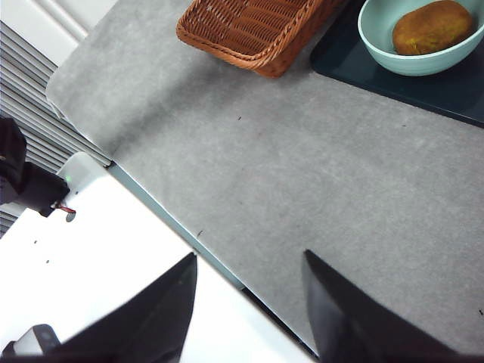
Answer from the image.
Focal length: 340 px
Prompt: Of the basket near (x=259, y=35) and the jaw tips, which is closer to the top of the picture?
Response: The basket near (x=259, y=35)

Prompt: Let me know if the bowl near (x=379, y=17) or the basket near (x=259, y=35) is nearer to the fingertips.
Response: The bowl

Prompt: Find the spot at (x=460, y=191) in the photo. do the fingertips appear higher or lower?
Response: Lower

